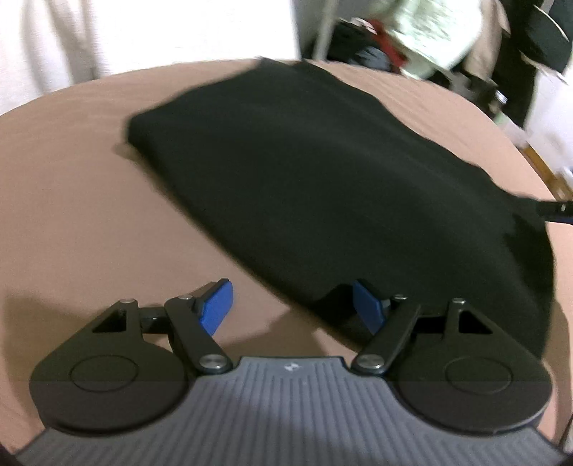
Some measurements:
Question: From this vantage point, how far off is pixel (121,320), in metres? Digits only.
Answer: 0.082

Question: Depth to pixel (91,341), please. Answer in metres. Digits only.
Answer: 0.060

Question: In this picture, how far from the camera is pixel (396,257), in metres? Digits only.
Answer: 0.179

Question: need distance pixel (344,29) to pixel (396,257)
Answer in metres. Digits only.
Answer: 0.859

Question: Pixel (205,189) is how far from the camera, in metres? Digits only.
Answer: 0.186

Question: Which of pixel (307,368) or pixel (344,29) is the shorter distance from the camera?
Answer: pixel (307,368)

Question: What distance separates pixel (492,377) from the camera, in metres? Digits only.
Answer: 0.047

